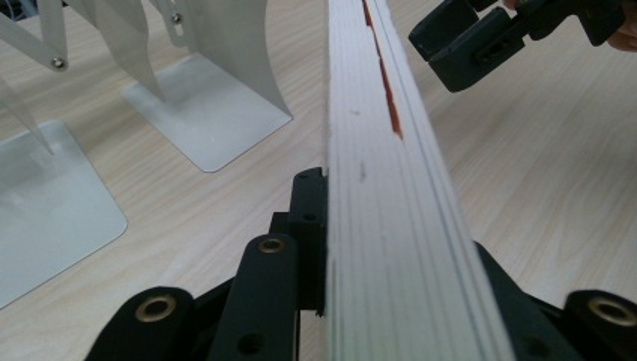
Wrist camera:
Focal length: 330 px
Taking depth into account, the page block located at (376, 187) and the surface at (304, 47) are 30 cm apart.
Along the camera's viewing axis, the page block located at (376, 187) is 7 cm out.
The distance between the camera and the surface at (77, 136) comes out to 25 cm.
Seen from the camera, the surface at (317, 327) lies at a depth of 17 cm.
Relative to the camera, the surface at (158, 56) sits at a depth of 32 cm.
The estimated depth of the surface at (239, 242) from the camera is 20 cm.
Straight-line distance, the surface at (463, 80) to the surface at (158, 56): 29 cm.
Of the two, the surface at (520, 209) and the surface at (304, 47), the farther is the surface at (304, 47).
